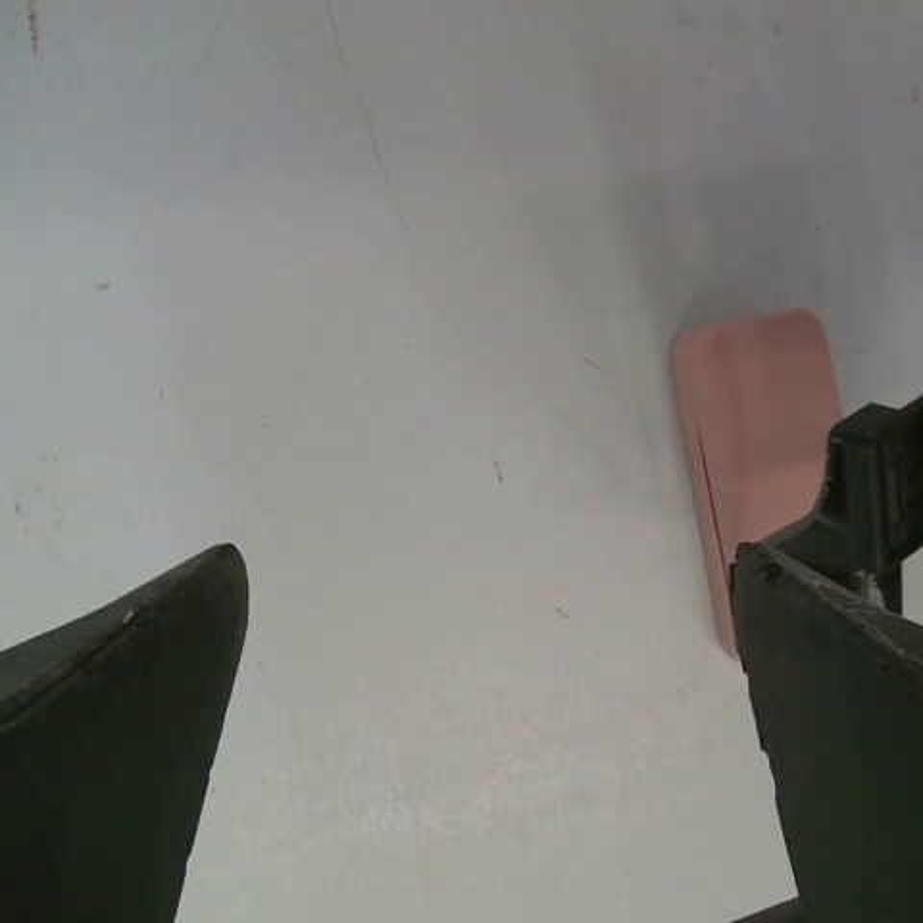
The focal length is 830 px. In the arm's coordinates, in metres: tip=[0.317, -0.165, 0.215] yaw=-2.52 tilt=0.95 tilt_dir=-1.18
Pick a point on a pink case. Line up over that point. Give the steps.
Pink case: at (754, 383)
Spot straight below the gripper: (345, 523)
Offset right in the image ≈ 0.178 m
Offset up in the image ≈ 0.061 m
Image right, in the arm's axes = (cos(yaw), sin(yaw)) = (cos(-2.52), sin(-2.52)) = (-0.813, -0.582)
Image up, in the arm's axes = (-sin(yaw), cos(yaw)) = (0.582, -0.813)
Move = offset right * image right + offset up * image up = 0.178 * (-0.813, -0.582) + 0.061 * (0.582, -0.813) = (-0.109, -0.153) m
Goal = tip + move = (0.317, -0.165) + (-0.109, -0.153) = (0.208, -0.318) m
Length of the move = sqrt((-0.109)^2 + (-0.153)^2) = 0.188 m
Lined up to begin with (within 0.02 m)? 0.188 >= 0.02, so no
